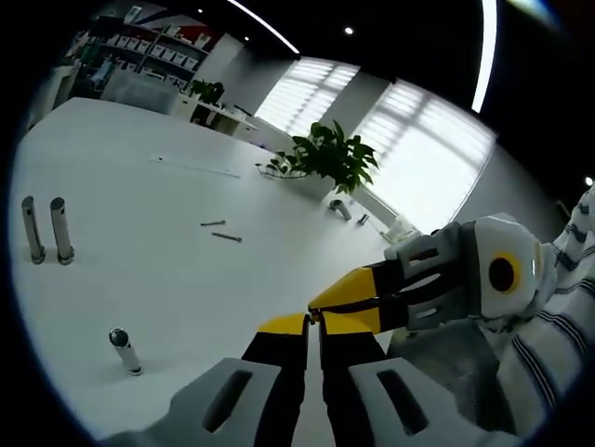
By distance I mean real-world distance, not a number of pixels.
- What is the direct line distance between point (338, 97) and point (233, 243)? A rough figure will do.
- 317 centimeters
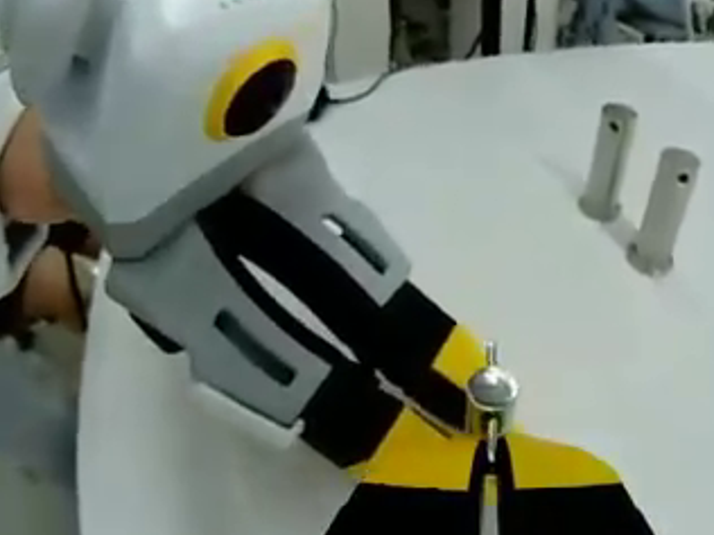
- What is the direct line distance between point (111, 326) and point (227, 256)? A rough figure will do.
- 15 centimeters
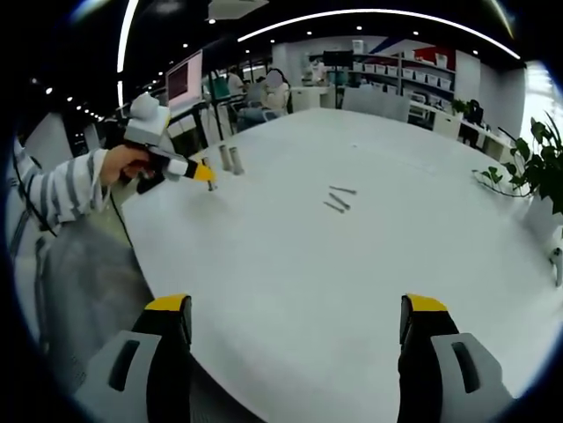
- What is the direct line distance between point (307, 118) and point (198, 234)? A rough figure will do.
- 77 centimeters
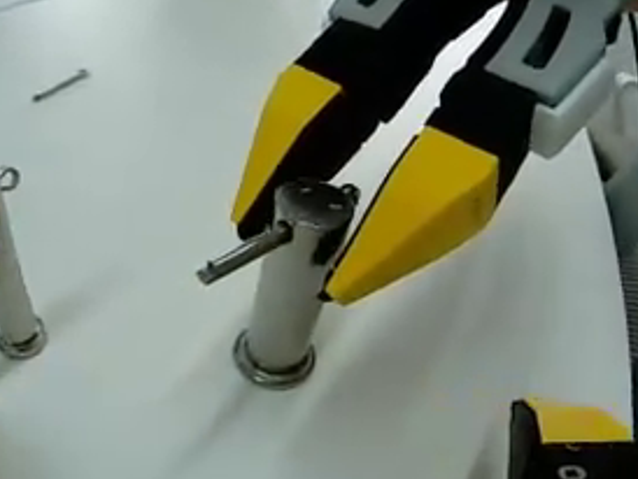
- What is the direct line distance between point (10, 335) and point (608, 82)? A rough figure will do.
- 19 centimeters
